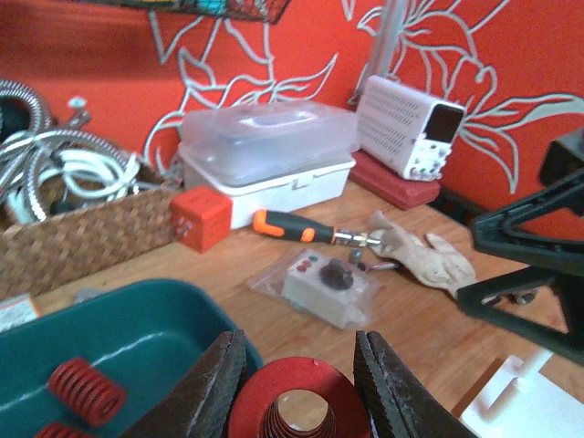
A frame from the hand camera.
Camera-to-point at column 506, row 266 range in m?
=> 0.554 m
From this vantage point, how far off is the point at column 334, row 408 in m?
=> 0.078 m
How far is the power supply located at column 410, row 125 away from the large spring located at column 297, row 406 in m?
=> 0.499 m
